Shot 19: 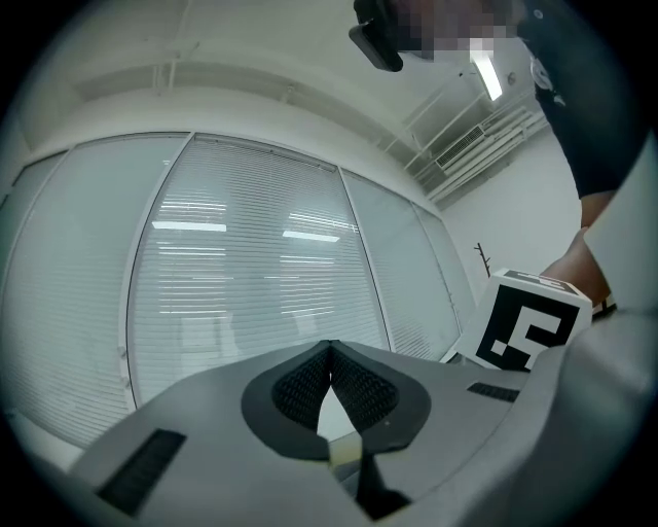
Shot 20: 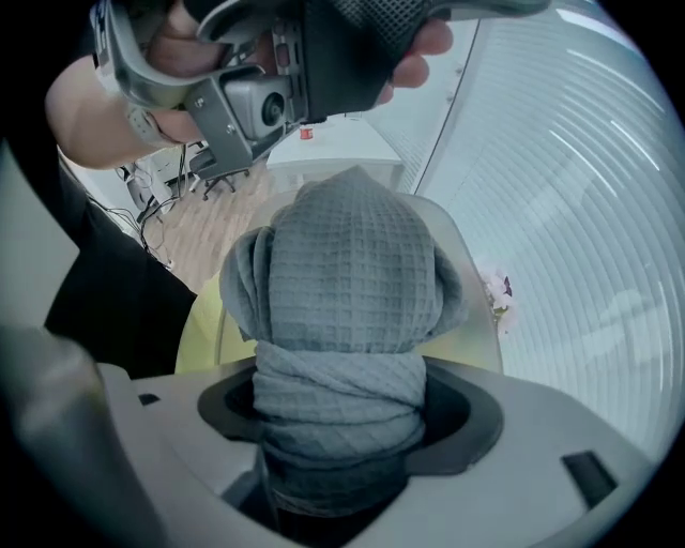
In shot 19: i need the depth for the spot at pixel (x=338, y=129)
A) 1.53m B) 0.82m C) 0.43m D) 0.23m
A) 1.53m
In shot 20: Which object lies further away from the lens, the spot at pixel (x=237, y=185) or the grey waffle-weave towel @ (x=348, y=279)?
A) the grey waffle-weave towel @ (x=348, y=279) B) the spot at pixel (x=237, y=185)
B) the spot at pixel (x=237, y=185)
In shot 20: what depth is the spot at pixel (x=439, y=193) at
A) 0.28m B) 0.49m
B) 0.49m
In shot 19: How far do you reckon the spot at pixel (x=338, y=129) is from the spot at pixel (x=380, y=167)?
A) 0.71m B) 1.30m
A) 0.71m
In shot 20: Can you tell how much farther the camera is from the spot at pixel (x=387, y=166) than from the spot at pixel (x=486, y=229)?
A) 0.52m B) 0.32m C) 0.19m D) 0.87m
B) 0.32m
